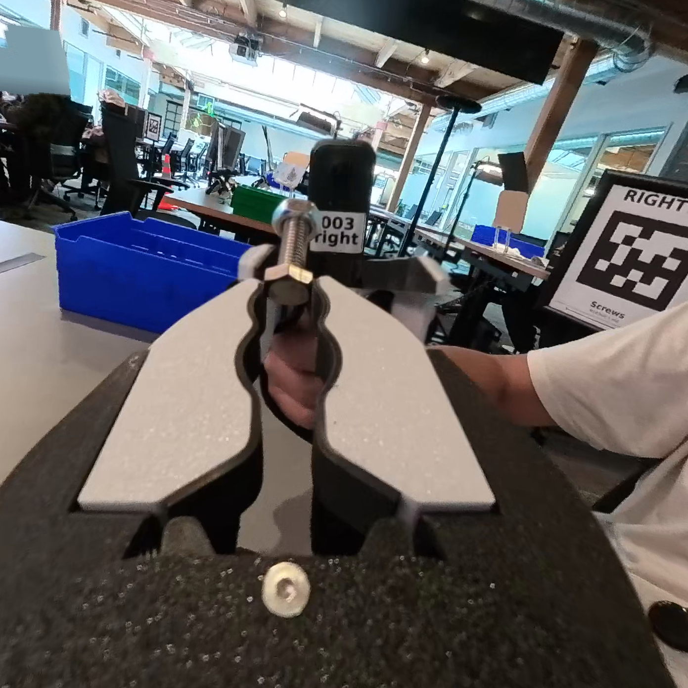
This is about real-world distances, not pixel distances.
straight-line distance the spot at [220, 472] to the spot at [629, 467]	2801 millimeters
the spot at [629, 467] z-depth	2371 millimeters
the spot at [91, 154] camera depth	3709 millimeters
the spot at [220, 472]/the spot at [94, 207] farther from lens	the spot at [94, 207]
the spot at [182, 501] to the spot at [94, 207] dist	4887 millimeters
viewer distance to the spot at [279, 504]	308 millimeters
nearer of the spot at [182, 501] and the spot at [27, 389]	the spot at [182, 501]
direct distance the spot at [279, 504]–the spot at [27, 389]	237 millimeters
